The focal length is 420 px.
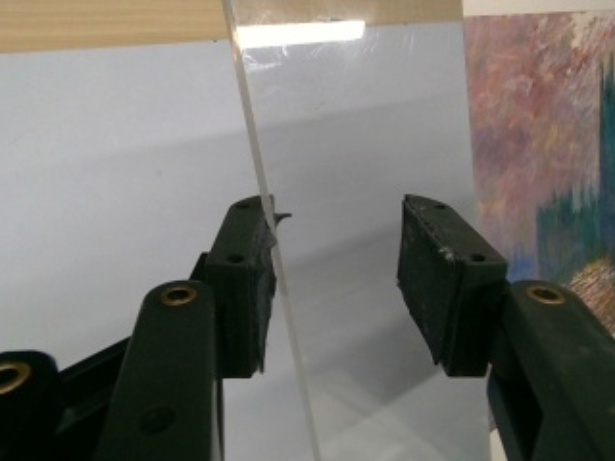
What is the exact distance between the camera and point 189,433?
49 mm

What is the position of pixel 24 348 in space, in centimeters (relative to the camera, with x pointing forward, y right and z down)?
(19.4, -13.2, 5.5)

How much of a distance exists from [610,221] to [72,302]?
25.5 centimetres

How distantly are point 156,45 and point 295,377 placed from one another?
0.25 metres

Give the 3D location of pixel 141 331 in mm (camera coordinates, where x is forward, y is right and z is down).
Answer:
(66, -26, 16)

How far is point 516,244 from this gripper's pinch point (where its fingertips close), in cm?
8.3

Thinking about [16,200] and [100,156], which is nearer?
[16,200]

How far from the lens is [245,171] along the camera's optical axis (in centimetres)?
28.0

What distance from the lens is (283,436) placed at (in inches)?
8.31

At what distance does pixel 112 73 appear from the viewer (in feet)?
0.93

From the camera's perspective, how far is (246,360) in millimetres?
84

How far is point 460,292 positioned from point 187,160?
0.23 m

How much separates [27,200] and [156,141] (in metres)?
0.08

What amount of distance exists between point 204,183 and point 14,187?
0.336 feet

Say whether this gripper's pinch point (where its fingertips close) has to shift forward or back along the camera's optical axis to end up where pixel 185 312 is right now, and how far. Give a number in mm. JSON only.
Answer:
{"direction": "back", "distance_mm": 41}

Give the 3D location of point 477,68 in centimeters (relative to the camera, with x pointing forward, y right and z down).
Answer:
(14.0, 5.7, -5.5)

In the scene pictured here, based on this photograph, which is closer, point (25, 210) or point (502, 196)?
point (502, 196)

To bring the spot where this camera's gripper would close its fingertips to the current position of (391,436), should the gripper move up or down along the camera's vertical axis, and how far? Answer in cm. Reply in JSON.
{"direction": "down", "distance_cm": 5.6}

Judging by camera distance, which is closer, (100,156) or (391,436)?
(391,436)

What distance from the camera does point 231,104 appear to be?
0.30 meters

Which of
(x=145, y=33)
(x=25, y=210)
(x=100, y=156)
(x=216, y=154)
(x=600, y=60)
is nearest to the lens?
(x=600, y=60)

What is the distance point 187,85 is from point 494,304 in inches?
10.88

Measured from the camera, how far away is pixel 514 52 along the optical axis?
0.498ft

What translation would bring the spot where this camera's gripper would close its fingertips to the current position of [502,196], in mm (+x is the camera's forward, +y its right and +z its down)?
(42, 62, -14)

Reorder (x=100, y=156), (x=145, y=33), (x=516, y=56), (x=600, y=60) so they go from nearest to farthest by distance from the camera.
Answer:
(x=516, y=56) → (x=600, y=60) → (x=100, y=156) → (x=145, y=33)

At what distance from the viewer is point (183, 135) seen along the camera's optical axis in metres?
0.28

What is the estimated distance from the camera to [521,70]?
0.15m
